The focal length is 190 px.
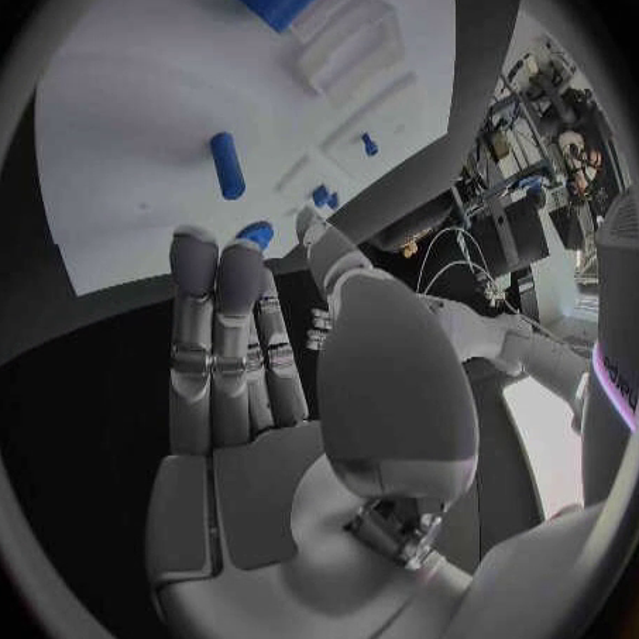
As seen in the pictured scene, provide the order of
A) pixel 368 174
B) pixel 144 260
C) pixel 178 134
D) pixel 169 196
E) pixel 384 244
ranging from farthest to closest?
1. pixel 384 244
2. pixel 368 174
3. pixel 144 260
4. pixel 169 196
5. pixel 178 134

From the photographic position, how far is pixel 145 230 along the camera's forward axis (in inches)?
4.94

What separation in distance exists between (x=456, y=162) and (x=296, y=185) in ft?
1.367

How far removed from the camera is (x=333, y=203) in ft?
0.857

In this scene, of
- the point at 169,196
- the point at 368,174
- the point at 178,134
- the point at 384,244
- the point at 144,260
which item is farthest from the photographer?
the point at 384,244

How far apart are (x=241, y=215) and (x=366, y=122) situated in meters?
0.164

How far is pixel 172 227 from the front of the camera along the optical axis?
0.153m

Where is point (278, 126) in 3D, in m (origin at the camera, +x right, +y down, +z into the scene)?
(-0.032, -0.126, 0.121)

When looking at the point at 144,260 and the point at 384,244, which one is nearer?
the point at 144,260

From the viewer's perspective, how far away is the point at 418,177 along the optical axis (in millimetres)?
345

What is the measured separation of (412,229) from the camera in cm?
125.6

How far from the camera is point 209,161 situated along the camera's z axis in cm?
11.2

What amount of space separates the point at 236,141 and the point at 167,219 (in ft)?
0.294

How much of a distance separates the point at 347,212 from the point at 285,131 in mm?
278

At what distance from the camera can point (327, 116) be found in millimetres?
131

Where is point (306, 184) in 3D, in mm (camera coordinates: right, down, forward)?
(-14, -135, 213)

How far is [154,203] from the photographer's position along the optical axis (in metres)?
0.109

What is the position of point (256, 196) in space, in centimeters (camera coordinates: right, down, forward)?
(-7.1, -11.2, 19.0)

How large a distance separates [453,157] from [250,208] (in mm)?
429

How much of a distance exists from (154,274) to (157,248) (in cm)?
5.5

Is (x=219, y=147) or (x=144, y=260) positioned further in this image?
(x=144, y=260)

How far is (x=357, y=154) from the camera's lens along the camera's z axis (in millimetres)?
197
